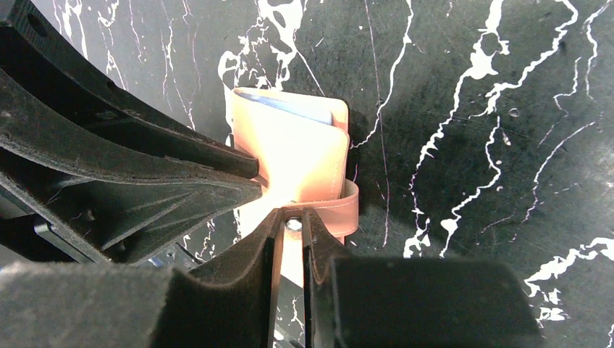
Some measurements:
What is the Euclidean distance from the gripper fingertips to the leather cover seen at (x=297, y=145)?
35 mm
